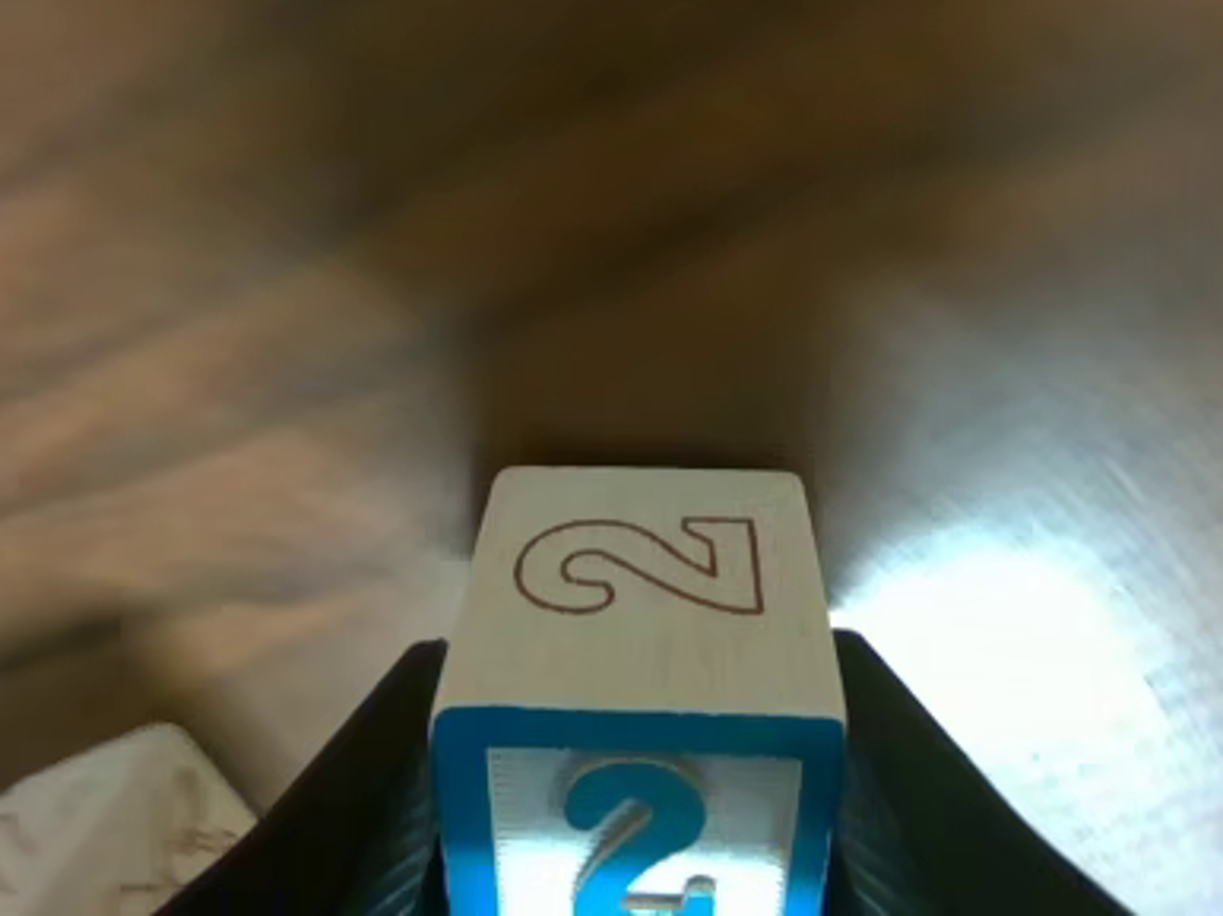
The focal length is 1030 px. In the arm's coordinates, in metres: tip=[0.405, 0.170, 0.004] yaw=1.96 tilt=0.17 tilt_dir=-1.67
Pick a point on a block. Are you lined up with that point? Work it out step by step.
Block: pixel (638, 727)
Going straight down, the gripper lands at: (615, 718)
Gap right in the picture ≈ 0.005 m
Gap up in the picture ≈ 0.015 m
Picture right, in the arm's axes = (cos(yaw), sin(yaw)) = (cos(1.96), sin(1.96)) = (-0.379, 0.925)
Picture up, in the arm's axes = (-sin(yaw), cos(yaw)) = (-0.925, -0.379)
Move = gap right · picture right + gap up · picture up = 0.005 · (-0.379, 0.925) + 0.015 · (-0.925, -0.379) = (-0.016, -0.001) m
New position = tip + move = (0.405, 0.170) + (-0.016, -0.001) = (0.389, 0.169) m
Distance to move = √((-0.016)² + (-0.001)²) = 0.016 m
Lined up (within 0.02 m)? 0.016 < 0.02, so yes
